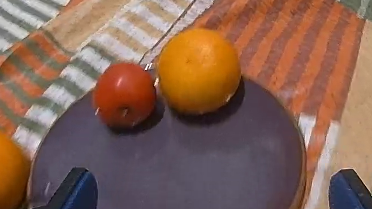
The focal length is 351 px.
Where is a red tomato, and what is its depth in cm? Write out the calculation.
Location: (125, 94)
Edge pixels: (118, 62), (131, 129)
Apparent size = √((131 − 118)² + (129 − 62)²) = 68 px
True size ≈ 5.1 cm
Depth = focal length × true size / apparent size = 351 × 5.1 / 68 = 26.3 cm
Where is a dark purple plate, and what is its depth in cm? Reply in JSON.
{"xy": [210, 180], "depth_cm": 22.7}
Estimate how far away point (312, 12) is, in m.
0.356
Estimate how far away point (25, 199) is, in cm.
21.9
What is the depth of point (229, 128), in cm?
25.6
